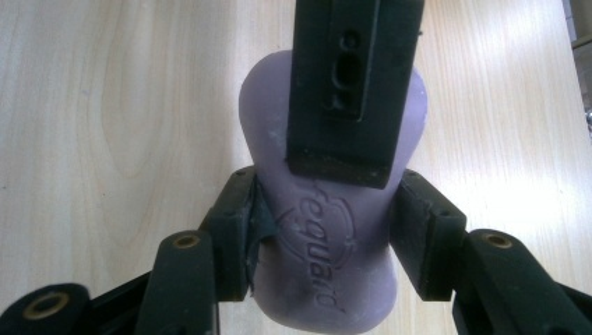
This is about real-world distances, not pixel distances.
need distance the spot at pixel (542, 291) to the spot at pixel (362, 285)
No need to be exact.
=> about 4 cm
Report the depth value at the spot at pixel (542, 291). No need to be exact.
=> about 5 cm
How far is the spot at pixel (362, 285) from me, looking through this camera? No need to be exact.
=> about 8 cm
